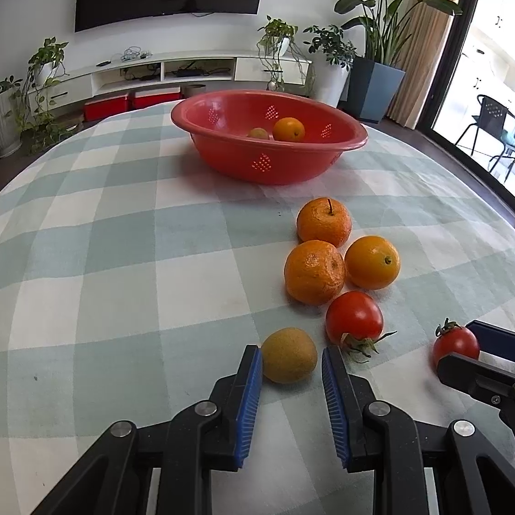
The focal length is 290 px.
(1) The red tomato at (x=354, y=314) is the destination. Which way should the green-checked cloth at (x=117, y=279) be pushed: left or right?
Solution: Right
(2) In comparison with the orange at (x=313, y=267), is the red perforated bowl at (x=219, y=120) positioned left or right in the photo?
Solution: Left
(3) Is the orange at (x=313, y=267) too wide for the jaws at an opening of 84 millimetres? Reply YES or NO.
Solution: NO
